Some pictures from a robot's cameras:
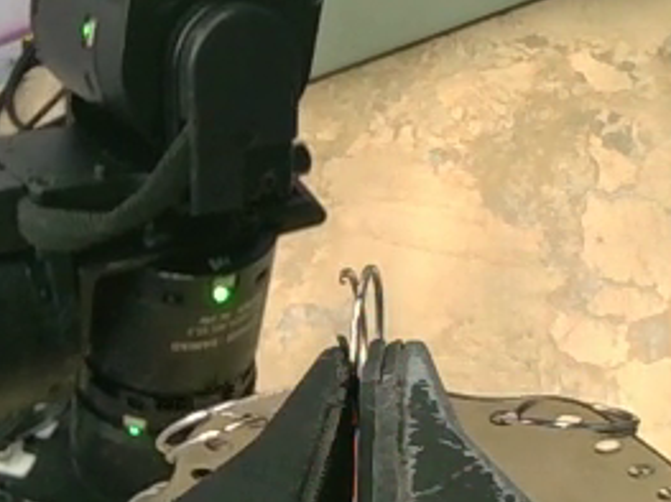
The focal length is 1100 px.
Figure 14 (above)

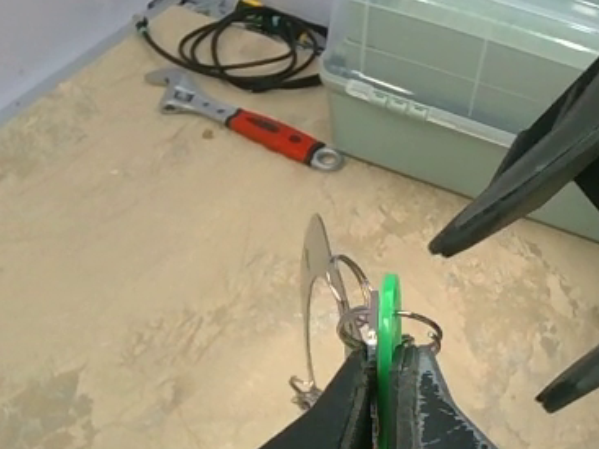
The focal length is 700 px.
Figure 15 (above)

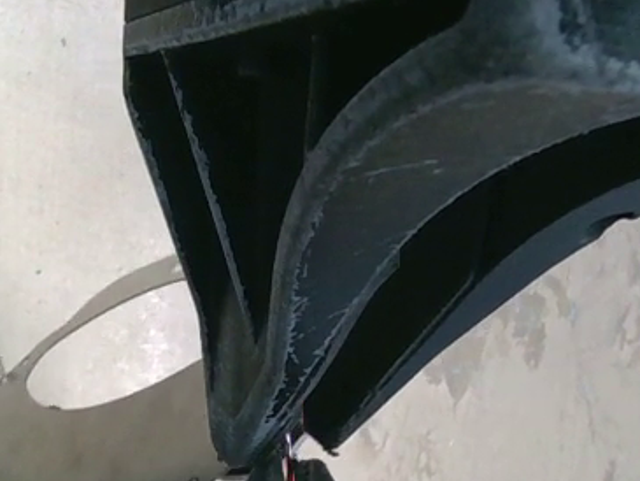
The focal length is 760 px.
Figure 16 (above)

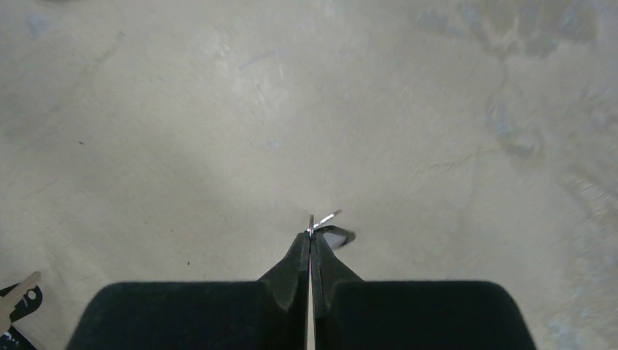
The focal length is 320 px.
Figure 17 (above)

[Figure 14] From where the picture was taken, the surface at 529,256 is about 21.3 inches away.
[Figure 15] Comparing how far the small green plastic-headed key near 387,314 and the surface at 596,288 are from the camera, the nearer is the small green plastic-headed key near 387,314.
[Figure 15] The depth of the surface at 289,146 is 30.1 inches.
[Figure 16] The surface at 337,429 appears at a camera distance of 5.4 inches.
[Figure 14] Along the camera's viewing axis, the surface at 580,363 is 19.1 inches out.
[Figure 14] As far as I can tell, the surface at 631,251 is 20.1 inches from the camera.
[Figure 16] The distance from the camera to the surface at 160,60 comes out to 4.8 inches.
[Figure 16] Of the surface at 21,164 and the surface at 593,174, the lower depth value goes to the surface at 593,174.
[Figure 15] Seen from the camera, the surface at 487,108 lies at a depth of 24.4 inches.
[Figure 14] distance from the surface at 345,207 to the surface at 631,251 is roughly 7.3 inches
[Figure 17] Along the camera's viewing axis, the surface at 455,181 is 8.4 inches out.
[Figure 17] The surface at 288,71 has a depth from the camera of 8.4 inches.
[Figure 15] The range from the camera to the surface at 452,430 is 3.7 inches.
